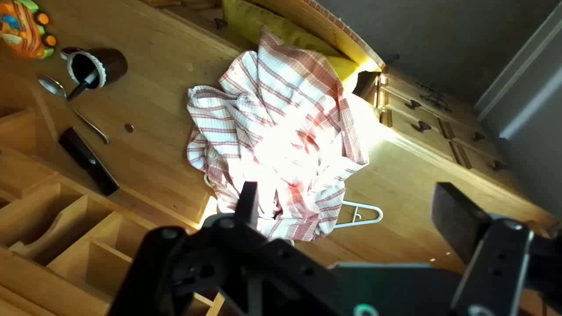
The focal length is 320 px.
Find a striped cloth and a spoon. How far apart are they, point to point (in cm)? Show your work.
Striped cloth: pixel (274, 137), depth ≈ 63.6 cm
Spoon: pixel (51, 84), depth ≈ 74.9 cm
Offset across the image ≈ 53.6 cm
Depth offset = 74.9 - 63.6 = 11.3 cm
Total distance = √(offset across the image² + depth offset²) = √(53.6² + 11.3²) = 54.8 cm
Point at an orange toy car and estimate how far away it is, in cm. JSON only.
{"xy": [24, 20], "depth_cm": 65.3}
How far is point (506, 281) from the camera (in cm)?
8.2
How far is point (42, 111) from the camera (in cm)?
79.6
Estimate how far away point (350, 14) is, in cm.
122.7
